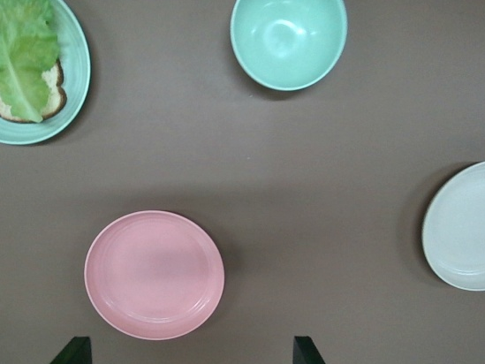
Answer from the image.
Would you need to slide right to line up with the green bowl at [287, 41]? (yes/no)
Answer:
Yes.
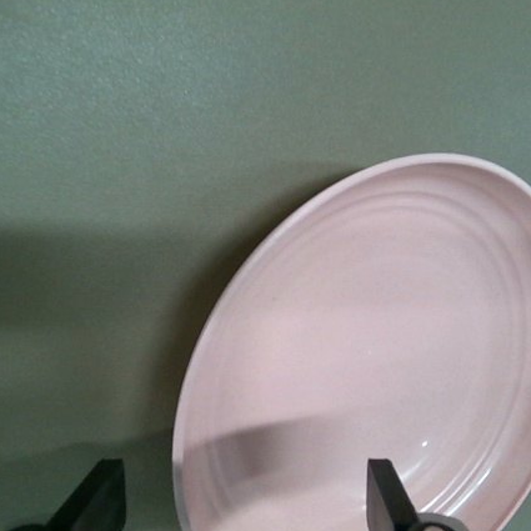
Would you need to slide right to line up with the pink plate at [401, 324]? (yes/no)
Answer:
Yes.
